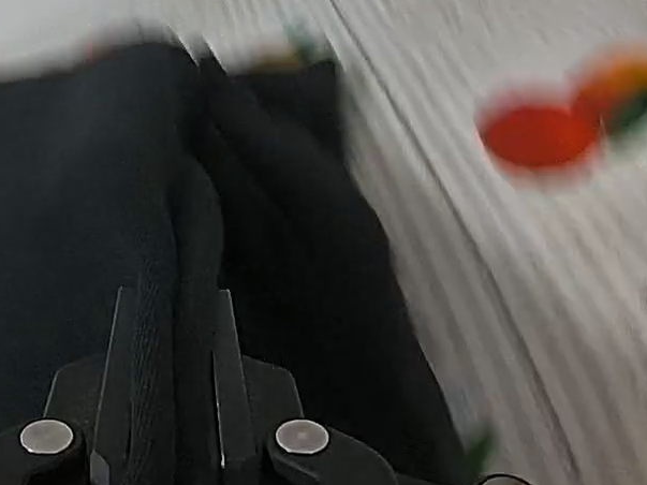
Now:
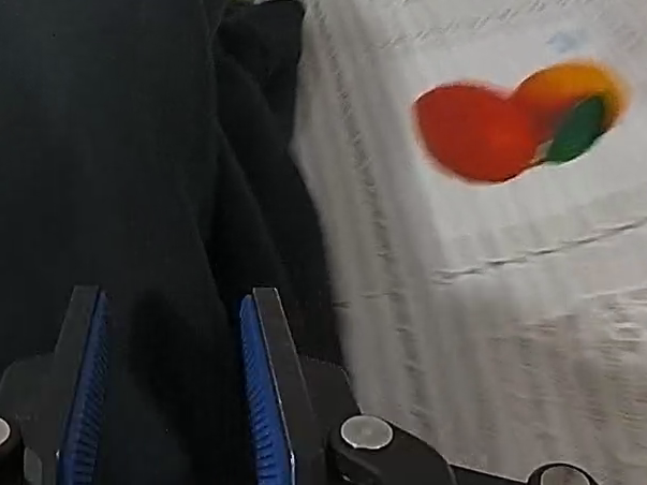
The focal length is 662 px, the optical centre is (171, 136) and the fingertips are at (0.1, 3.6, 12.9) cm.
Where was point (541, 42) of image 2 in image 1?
[580, 42]
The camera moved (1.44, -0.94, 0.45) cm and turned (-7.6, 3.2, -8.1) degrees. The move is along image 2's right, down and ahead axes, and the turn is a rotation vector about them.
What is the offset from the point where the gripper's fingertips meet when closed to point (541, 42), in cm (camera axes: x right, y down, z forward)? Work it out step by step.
Match in image 1: (580, 42)
Lens distortion: too large to triangulate
Estimated depth ≈ 23.7 cm
Right of the camera ≈ 15.0 cm
Down from the camera ≈ -3.8 cm
Offset = (right, down, depth) - fingertips = (15.0, -3.8, 23.7) - (0.1, 3.6, 12.9) = (14.9, -7.4, 10.8) cm
If I closed now, would that point be between the fingertips? no
